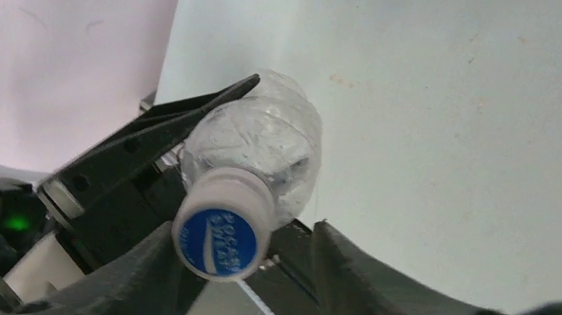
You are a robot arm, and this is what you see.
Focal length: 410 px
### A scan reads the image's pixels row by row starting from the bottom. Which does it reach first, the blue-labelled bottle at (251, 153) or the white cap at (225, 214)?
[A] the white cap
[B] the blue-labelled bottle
A

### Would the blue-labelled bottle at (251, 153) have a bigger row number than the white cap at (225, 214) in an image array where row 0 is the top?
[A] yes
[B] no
B

